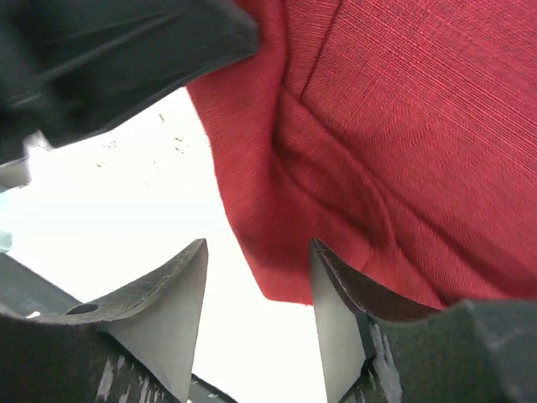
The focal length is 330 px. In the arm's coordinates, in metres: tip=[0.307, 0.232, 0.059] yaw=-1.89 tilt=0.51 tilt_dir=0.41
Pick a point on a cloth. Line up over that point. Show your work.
Cloth: at (373, 133)
Where the gripper would land: (278, 216)
Gap right in the picture ≈ 0.041 m
Gap up in the picture ≈ 0.044 m
Picture right, in the arm's axes = (cos(yaw), sin(yaw)) = (cos(-1.89), sin(-1.89)) = (-0.314, -0.949)
Picture up, in the arm's axes = (-sin(yaw), cos(yaw)) = (0.949, -0.314)
Move = gap right * picture right + gap up * picture up = 0.041 * (-0.314, -0.949) + 0.044 * (0.949, -0.314) = (0.029, -0.053) m
Target = tip + move = (0.307, 0.232) + (0.029, -0.053) = (0.336, 0.179) m
Distance to move = sqrt(0.029^2 + (-0.053)^2) = 0.060 m
Lined up before the move (within 0.02 m)? 0.060 >= 0.02, so no
